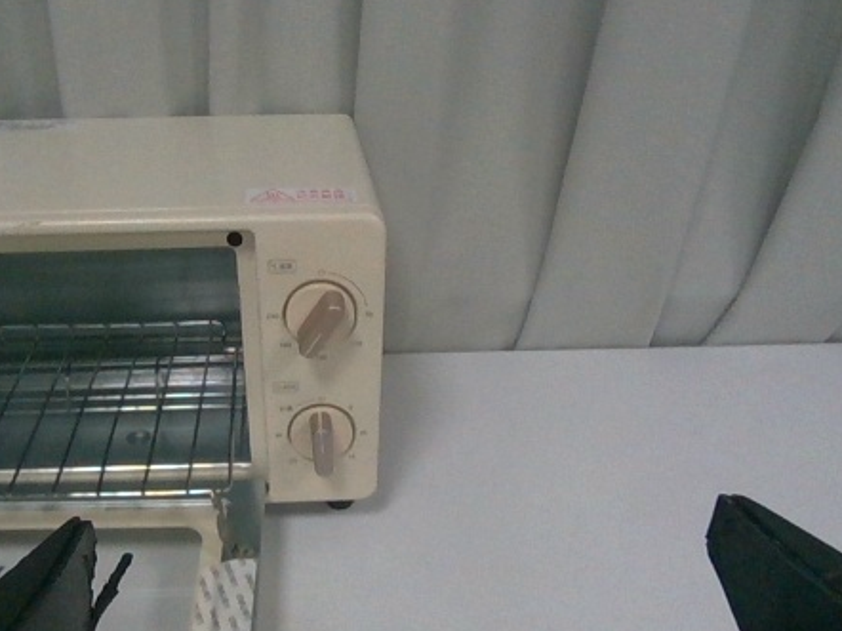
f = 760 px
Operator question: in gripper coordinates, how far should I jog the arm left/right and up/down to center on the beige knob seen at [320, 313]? Left: 0.4 cm, down: 8.8 cm
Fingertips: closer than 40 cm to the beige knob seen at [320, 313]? Yes
